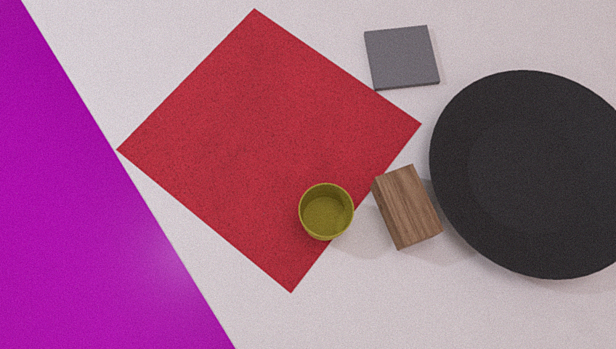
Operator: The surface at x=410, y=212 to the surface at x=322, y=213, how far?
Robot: 9.9cm
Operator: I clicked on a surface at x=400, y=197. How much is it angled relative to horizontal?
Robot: 0°
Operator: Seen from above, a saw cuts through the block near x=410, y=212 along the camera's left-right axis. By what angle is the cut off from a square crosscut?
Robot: 22°
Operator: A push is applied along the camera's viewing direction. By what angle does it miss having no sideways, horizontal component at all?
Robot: 17°
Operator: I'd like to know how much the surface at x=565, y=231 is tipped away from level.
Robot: 27°
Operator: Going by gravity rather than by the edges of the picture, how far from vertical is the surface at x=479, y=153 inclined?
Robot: 90°
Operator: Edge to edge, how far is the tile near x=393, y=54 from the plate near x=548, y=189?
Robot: 3.4cm
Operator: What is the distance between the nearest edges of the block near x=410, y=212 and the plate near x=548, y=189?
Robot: 1.2cm
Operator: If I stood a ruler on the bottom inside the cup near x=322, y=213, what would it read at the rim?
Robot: 4.0cm
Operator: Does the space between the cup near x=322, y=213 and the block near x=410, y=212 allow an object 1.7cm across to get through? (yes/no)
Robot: yes
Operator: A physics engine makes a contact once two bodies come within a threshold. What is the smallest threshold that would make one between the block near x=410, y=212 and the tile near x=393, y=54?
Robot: 11.1cm
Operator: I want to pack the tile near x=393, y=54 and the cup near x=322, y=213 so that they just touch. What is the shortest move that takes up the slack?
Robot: 14.5cm
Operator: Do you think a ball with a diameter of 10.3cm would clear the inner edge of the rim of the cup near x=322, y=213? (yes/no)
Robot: no
